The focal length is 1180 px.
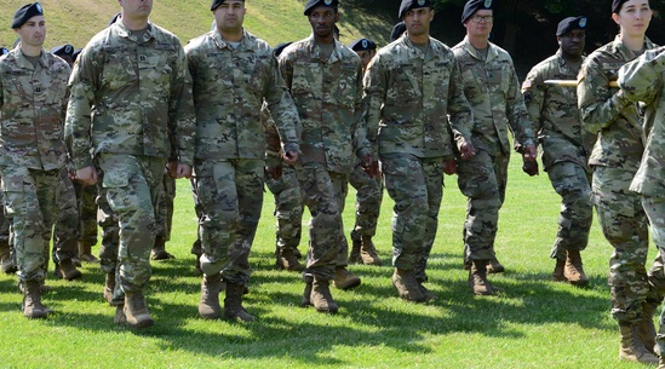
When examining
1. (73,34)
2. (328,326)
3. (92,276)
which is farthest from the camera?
(73,34)

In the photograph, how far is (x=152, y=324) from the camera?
904 cm

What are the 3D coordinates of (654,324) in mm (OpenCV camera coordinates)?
(2250, 981, 8230)

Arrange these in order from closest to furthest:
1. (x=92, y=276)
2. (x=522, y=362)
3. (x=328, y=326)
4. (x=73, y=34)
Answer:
(x=522, y=362) < (x=328, y=326) < (x=92, y=276) < (x=73, y=34)

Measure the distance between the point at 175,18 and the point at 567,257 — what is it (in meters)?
30.8

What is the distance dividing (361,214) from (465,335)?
3.59m

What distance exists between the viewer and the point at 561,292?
10.4 meters

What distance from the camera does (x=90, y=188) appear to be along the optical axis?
41.7 feet

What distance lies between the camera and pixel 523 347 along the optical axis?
817 cm

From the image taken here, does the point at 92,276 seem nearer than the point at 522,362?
No

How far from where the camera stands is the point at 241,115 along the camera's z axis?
920cm

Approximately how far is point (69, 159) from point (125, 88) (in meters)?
0.92

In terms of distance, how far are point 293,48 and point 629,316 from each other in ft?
12.9

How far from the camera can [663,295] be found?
308 inches

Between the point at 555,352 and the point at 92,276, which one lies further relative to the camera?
the point at 92,276

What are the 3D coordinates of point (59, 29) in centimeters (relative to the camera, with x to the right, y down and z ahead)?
(-863, -492, 3747)

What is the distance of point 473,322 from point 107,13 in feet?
108

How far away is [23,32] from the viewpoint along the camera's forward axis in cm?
1004

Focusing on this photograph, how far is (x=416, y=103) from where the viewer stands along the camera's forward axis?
32.5ft

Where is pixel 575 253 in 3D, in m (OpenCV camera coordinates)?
(2.27, 0.64, 10.97)

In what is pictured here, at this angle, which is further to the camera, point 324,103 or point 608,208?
point 324,103

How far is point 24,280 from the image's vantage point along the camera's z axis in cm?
970

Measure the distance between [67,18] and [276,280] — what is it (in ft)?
95.2
